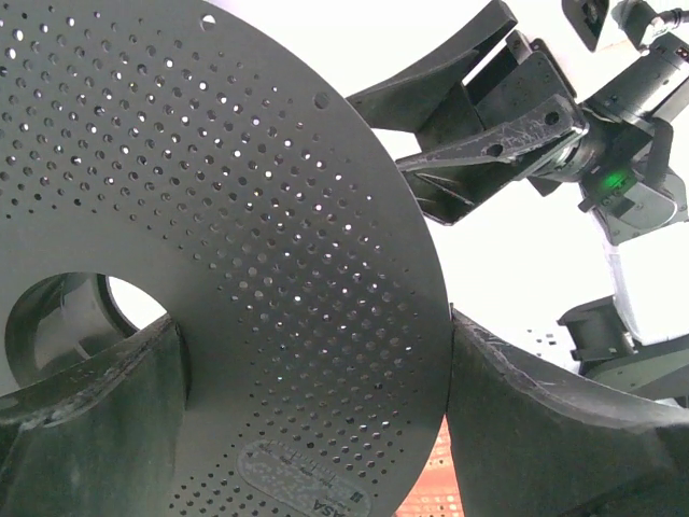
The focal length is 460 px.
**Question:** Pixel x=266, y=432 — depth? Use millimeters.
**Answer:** 130 mm.

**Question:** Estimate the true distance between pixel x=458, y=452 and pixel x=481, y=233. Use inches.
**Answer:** 29.1 in.

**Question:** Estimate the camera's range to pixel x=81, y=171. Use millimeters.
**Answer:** 108 mm.

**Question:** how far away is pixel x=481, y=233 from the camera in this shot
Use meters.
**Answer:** 0.826 m.

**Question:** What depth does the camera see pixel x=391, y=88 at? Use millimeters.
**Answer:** 296 mm.

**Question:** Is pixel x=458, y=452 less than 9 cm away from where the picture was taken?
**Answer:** No.

